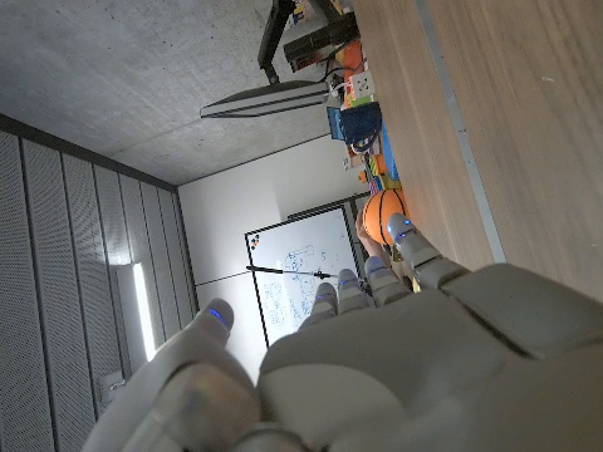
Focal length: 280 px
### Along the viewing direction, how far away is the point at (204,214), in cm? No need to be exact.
Looks like 254 cm.

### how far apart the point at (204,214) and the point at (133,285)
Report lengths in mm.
968 mm or so.

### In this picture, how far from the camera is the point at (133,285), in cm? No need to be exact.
Roughly 170 cm.

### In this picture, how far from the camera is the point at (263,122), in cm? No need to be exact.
It's roughly 195 cm from the lens.

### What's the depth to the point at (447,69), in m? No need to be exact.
I'd estimate 0.26 m.

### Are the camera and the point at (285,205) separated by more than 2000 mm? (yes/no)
Yes.

